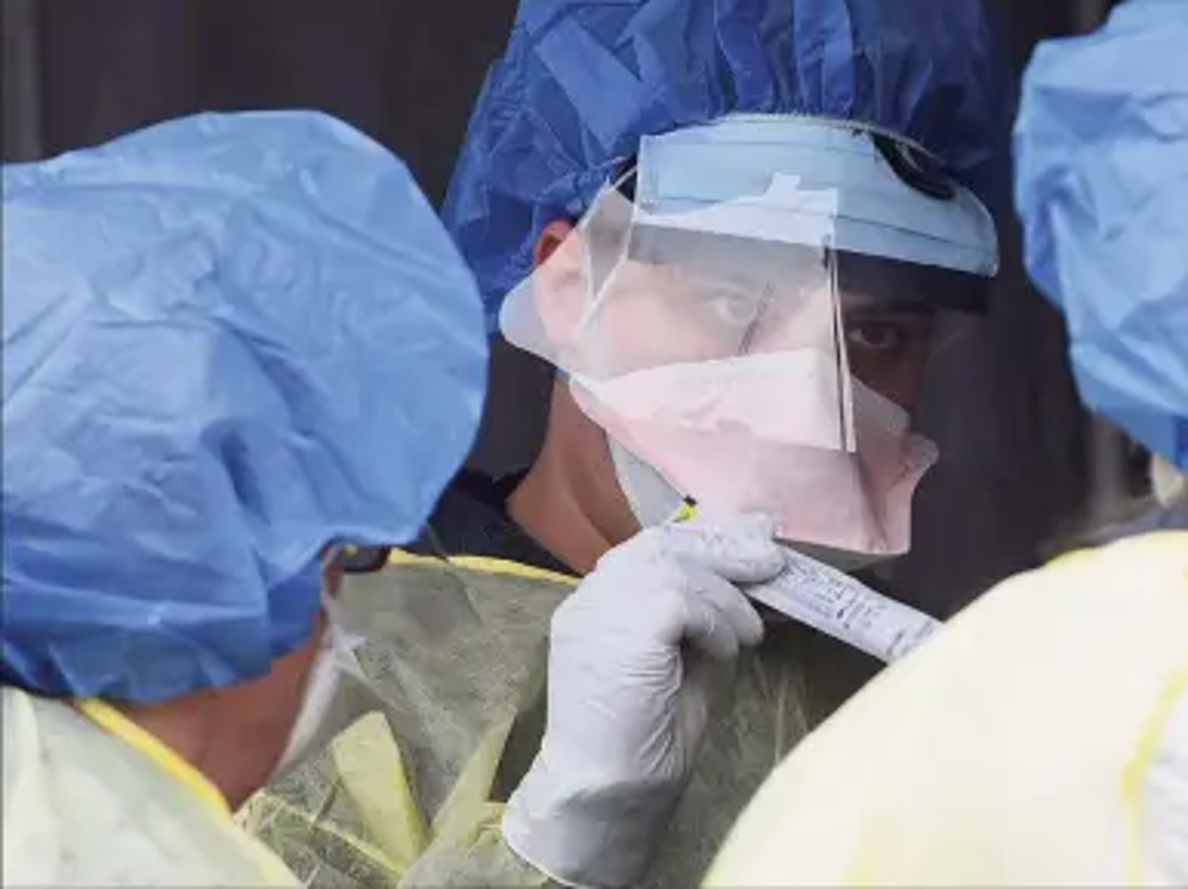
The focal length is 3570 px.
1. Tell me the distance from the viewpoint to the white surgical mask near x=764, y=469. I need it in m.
1.50
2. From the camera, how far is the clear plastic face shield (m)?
1.51
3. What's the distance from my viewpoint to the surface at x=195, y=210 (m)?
1.24
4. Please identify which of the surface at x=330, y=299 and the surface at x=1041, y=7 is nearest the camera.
surface at x=330, y=299
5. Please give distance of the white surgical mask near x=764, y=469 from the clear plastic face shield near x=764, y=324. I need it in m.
0.06
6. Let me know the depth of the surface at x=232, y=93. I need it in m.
1.85
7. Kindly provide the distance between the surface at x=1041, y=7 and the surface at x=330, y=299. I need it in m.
0.66
